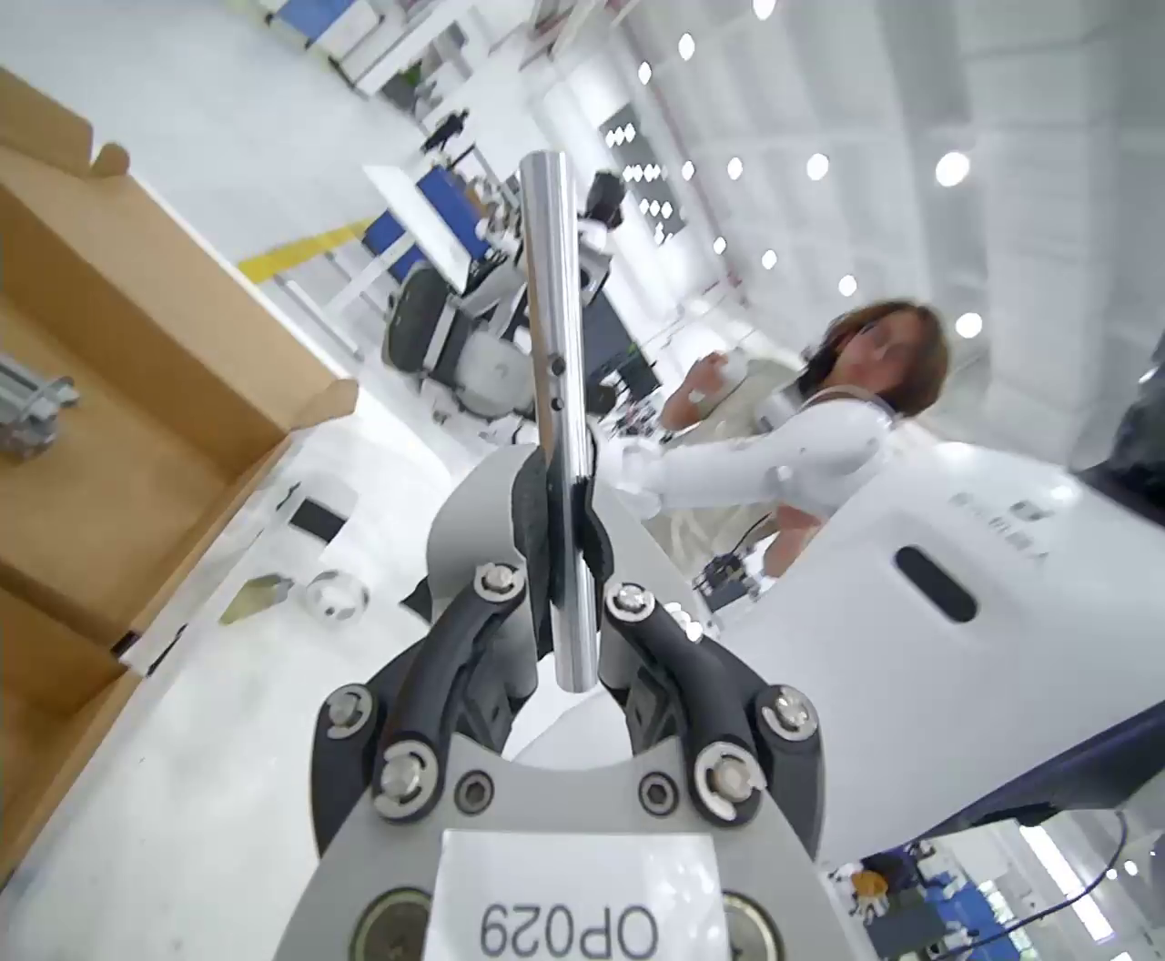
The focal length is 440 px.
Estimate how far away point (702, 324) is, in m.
6.86
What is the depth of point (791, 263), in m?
5.77
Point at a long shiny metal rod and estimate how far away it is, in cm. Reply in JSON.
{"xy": [548, 188], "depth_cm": 11.5}
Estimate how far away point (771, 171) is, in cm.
507.7
